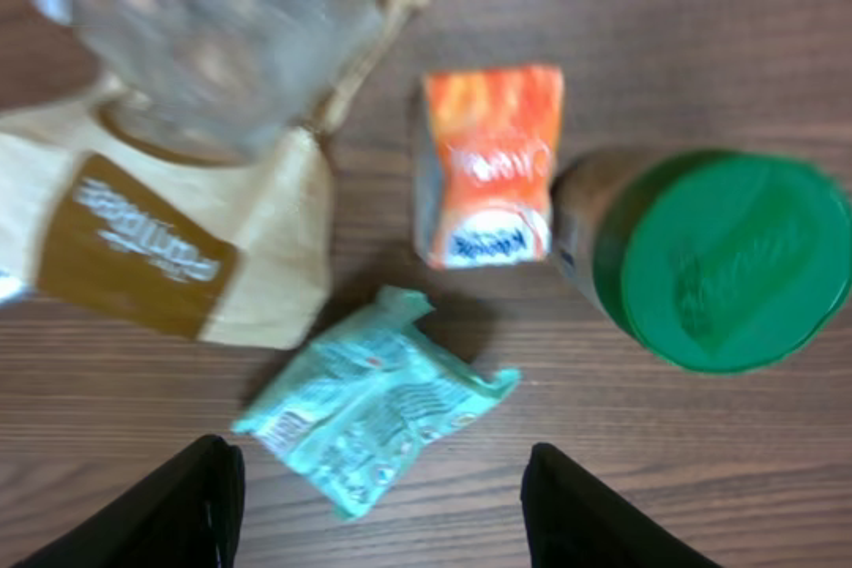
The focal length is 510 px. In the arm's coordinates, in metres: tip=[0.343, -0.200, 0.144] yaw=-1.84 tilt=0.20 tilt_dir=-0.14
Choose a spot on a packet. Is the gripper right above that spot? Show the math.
Packet: pixel (373, 393)
Spot straight below the gripper: (383, 288)
Offset right in the picture ≈ -0.004 m
Offset up in the picture ≈ -0.050 m
Picture right, in the arm's axes = (cos(yaw), sin(yaw)) = (cos(-1.84), sin(-1.84)) = (-0.266, -0.964)
Picture up, in the arm's axes = (-sin(yaw), cos(yaw)) = (0.964, -0.266)
Move = offset right × picture right + offset up × picture up = -0.004 × (-0.266, -0.964) + (-0.050) × (0.964, -0.266) = (-0.047, 0.017) m
New position = tip + move = (0.343, -0.200) + (-0.047, 0.017) = (0.296, -0.183) m
Length of the move = √((-0.047)² + 0.017²) = 0.050 m
Lined up (within 0.02 m)? 0.050 ≥ 0.02, so no
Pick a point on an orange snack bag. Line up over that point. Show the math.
Orange snack bag: pixel (489, 125)
Spot straight below the gripper: (383, 288)
Offset right in the picture ≈ 0.038 m
Offset up in the picture ≈ 0.066 m
Picture right, in the arm's axes = (cos(yaw), sin(yaw)) = (cos(-1.84), sin(-1.84)) = (-0.266, -0.964)
Picture up, in the arm's axes = (-sin(yaw), cos(yaw)) = (0.964, -0.266)
Move = offset right × picture right + offset up × picture up = 0.038 × (-0.266, -0.964) + 0.066 × (0.964, -0.266) = (0.054, -0.054) m
New position = tip + move = (0.343, -0.200) + (0.054, -0.054) = (0.397, -0.254) m
Length of the move = √(0.054² + (-0.054)²) = 0.076 m
Lined up already (within 0.02 m)? 0.076 ≥ 0.02, so no
